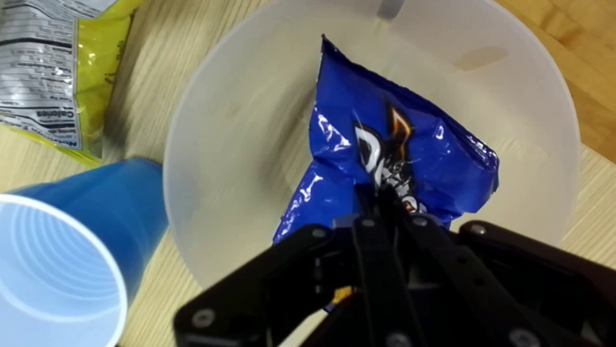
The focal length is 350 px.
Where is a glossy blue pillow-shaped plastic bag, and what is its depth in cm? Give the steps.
Location: (388, 140)
Opposite edges: (310, 142), (496, 188)
Apparent span = √((496 − 310)² + (188 − 142)²) = 192 px
Real span ≈ 8.5 cm
Distance from the camera = focal length × real span / apparent span = 350 × 8.5 / 192 = 15.5 cm
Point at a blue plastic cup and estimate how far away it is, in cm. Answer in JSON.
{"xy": [84, 222], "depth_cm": 14.6}
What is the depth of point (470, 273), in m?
0.09
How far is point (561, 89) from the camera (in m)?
0.17
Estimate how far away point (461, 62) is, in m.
0.21
